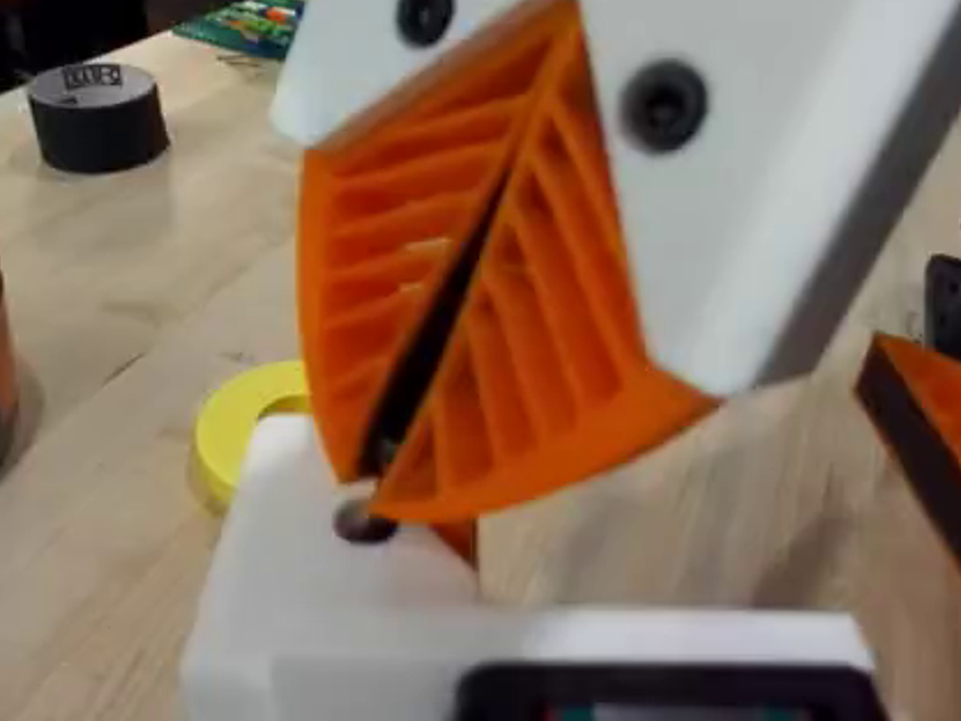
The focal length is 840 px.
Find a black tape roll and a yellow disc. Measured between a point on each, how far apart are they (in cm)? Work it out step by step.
Black tape roll: pixel (93, 100), depth ≈ 56.8 cm
Yellow disc: pixel (266, 390), depth ≈ 39.0 cm
Difference in the image plane ≈ 24.2 cm
Depth difference = 56.8 − 39.0 = 17.8 cm
Distance = √(difference in the image plane² + depth difference²) = √(24.2² + 17.8²) = 30.0 cm
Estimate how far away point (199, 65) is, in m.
0.75
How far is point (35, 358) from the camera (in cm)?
41.8
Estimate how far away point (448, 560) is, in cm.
13.4
